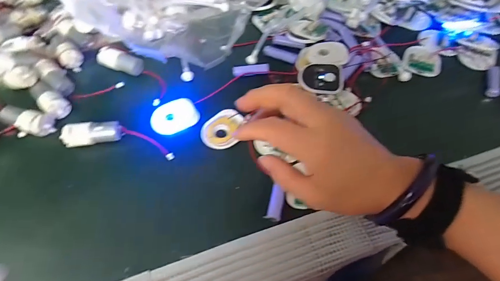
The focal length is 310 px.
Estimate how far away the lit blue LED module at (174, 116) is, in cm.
40.7
